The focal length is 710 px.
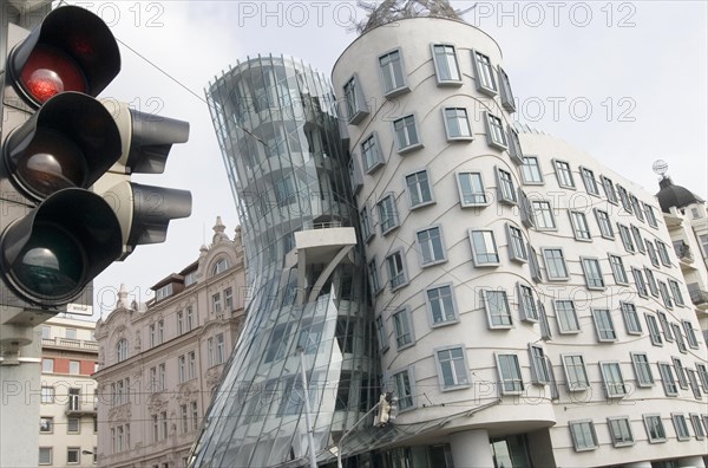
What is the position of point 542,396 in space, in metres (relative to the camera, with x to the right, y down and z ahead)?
(7.47, 6.44, 28.31)

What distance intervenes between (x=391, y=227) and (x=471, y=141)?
509cm

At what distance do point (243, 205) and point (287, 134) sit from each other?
5.17m

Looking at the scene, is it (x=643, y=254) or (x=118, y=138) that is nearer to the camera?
(x=118, y=138)

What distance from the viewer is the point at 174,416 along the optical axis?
44.9 metres

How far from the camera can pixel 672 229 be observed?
55219 millimetres

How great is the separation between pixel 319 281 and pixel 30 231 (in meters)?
30.7

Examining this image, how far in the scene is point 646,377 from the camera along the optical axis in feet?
115

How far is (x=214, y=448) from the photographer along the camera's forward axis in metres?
30.1

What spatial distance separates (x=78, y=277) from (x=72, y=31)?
119 cm

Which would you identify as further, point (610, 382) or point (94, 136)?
point (610, 382)

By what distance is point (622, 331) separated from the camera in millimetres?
35438

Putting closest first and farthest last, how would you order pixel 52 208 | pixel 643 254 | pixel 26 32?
pixel 52 208 < pixel 26 32 < pixel 643 254

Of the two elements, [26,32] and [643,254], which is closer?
[26,32]

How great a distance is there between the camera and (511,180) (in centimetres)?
3161

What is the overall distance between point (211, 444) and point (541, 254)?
58.6 feet

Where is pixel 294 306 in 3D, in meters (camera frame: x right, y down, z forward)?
(-2.84, 3.46, 34.00)

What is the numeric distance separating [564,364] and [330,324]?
35.7 feet

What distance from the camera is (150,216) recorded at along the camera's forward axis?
3555 millimetres

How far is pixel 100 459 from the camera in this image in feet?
166

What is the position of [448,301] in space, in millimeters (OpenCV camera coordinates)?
(3802, 2716, 28547)

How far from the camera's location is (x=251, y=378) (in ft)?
105

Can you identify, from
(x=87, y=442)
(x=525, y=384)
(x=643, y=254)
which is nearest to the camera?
(x=525, y=384)
